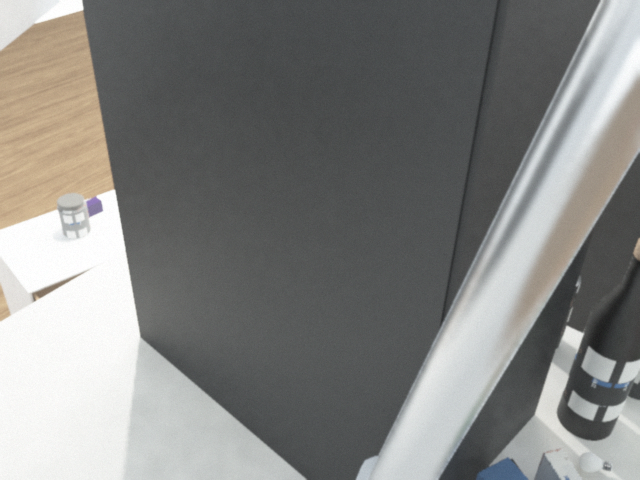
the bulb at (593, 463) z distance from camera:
34.5 inches.
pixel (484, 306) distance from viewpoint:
17.7 inches.
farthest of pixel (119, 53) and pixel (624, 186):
Pixel (624, 186).
